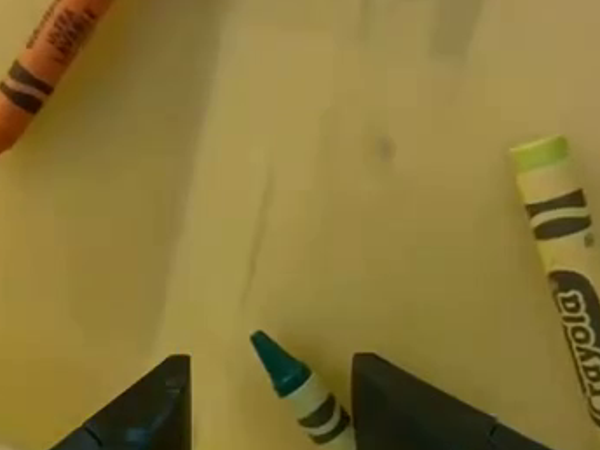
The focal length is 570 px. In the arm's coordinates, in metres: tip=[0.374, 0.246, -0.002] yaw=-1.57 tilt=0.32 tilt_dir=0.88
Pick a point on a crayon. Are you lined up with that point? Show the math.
Crayon: at (553, 194)
Where the gripper would land: (277, 383)
Gap right in the picture: about 0.045 m
Gap up in the picture: about 0.036 m
Picture right, in the arm's axes = (cos(yaw), sin(yaw)) = (cos(-1.57), sin(-1.57)) = (0.001, -1.000)
Picture up, in the arm's axes = (-sin(yaw), cos(yaw)) = (1.000, 0.001)
Move = gap right * picture right + gap up * picture up = 0.045 * (0.001, -1.000) + 0.036 * (1.000, 0.001) = (0.036, -0.045) m
New position = tip + move = (0.374, 0.246) + (0.036, -0.045) = (0.410, 0.201) m
Length of the move = sqrt(0.036^2 + (-0.045)^2) = 0.058 m
Lined up (within 0.02 m)? 0.058 >= 0.02, so no
